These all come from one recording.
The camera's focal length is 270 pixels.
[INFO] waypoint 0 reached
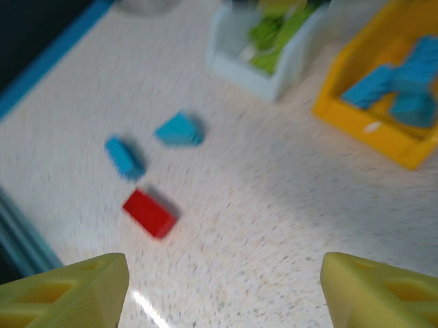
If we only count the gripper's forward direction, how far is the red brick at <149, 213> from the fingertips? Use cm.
around 18.8 cm

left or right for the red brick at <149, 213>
left

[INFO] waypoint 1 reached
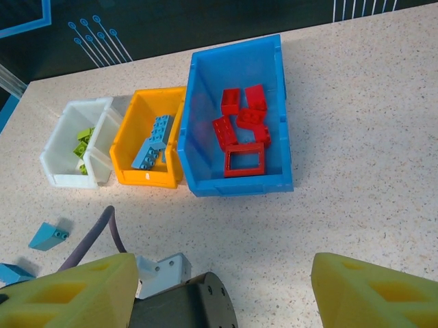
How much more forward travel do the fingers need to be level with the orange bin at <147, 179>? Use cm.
around 33.7 cm

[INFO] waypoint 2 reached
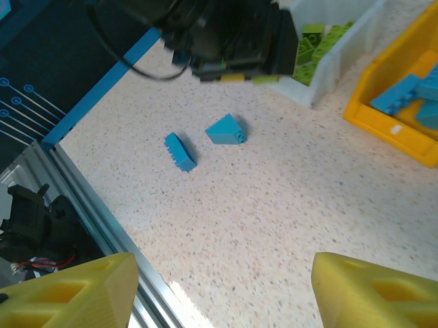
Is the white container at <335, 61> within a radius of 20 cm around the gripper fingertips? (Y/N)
N

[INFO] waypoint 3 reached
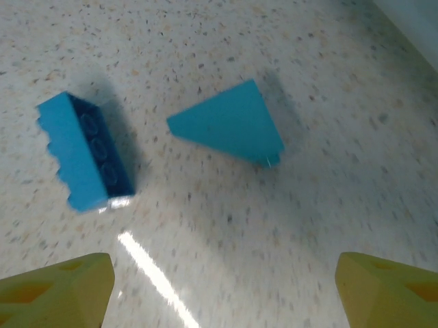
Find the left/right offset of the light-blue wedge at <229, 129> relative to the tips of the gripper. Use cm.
0.3 cm right

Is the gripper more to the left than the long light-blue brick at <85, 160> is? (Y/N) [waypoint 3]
N

